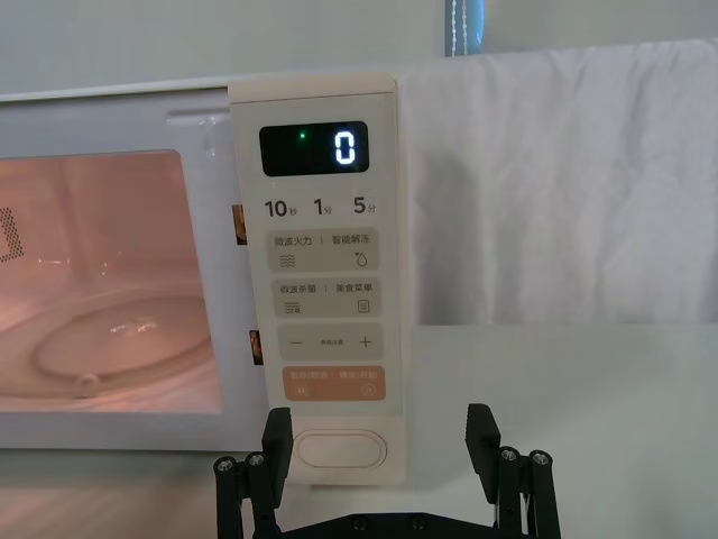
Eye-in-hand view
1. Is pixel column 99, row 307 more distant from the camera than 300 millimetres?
Yep.
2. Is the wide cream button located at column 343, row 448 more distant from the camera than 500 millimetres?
Nope.
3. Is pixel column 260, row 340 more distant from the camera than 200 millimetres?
Yep.
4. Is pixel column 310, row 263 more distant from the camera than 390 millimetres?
Nope.
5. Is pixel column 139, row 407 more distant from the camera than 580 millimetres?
Nope.
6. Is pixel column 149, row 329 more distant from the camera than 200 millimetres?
Yep.
